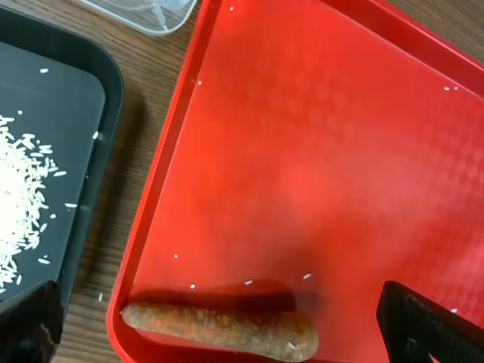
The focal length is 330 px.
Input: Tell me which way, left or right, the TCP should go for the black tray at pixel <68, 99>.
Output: Left
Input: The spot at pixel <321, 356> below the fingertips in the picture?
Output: Yes
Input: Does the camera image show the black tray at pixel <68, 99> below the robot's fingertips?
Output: No
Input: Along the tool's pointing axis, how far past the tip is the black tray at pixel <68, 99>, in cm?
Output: 12.4 cm
